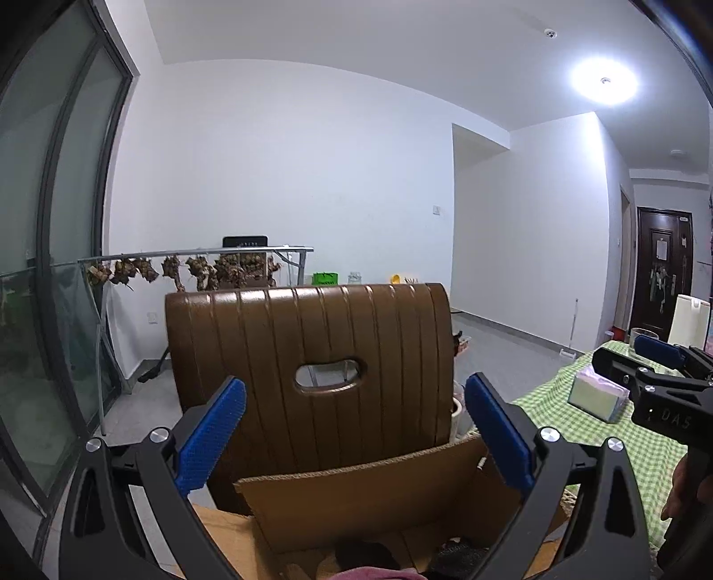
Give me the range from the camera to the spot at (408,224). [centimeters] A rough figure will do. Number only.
240
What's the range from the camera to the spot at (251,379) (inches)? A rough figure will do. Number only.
12
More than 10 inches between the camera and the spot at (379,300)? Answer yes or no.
Yes.
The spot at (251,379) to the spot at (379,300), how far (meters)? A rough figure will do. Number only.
0.20
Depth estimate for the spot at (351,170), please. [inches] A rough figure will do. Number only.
82
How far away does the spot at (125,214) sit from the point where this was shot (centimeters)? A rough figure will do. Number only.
143
